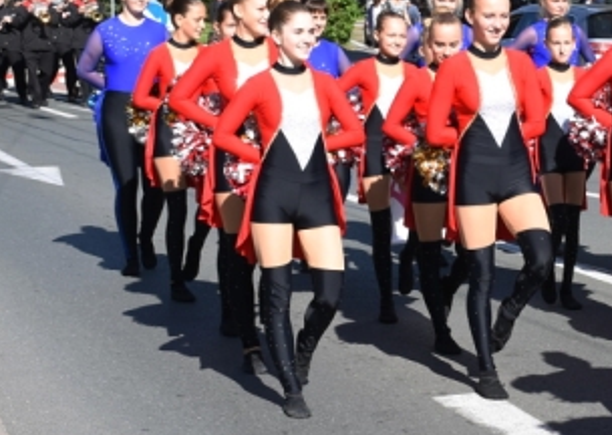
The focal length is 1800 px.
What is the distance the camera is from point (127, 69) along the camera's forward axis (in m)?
11.9

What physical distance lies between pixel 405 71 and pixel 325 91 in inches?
86.2

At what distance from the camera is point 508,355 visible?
29.6ft

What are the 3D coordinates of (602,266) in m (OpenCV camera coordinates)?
(1.94, 0.32, 11.67)

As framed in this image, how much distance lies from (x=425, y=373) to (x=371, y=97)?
225cm

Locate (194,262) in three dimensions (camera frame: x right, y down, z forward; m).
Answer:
(-0.69, 0.28, 11.22)

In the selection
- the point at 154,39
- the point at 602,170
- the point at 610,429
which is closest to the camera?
the point at 610,429

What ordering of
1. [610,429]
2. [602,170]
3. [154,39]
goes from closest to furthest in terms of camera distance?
[610,429] → [602,170] → [154,39]

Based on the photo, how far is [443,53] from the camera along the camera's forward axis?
9.01m

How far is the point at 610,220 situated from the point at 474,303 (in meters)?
5.65

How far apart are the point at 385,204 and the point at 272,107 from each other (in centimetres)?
251

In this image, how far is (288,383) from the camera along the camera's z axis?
7.96 m

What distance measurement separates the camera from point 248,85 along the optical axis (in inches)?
314

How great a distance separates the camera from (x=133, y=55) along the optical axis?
1191 cm

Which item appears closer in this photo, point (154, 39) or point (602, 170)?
point (602, 170)

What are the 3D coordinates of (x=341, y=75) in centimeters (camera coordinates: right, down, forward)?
(21, -85, 1078)

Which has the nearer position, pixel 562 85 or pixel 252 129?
pixel 252 129

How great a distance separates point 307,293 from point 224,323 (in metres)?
1.42

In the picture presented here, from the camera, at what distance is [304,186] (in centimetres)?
795

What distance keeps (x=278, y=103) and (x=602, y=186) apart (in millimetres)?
2469

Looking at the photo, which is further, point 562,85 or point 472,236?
point 562,85

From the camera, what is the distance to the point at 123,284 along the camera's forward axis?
11.6 m

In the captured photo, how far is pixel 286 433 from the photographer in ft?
24.9
